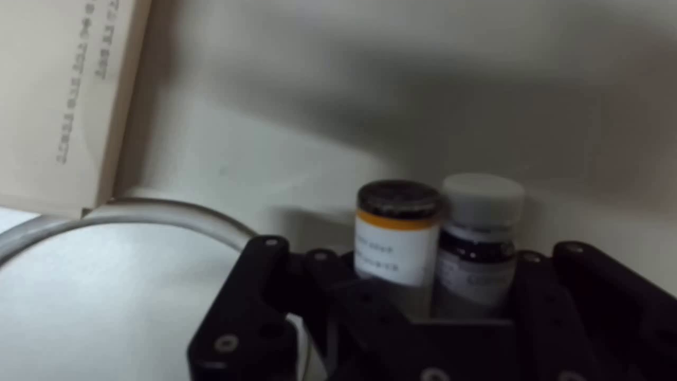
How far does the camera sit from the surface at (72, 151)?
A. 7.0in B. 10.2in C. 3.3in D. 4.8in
D
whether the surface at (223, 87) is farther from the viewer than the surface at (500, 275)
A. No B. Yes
B
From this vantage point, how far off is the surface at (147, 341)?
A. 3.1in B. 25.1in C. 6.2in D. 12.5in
C
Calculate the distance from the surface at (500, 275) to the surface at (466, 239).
0.6in.
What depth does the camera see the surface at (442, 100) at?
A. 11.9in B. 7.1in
B
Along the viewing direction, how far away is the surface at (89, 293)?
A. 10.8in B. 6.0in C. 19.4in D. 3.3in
B
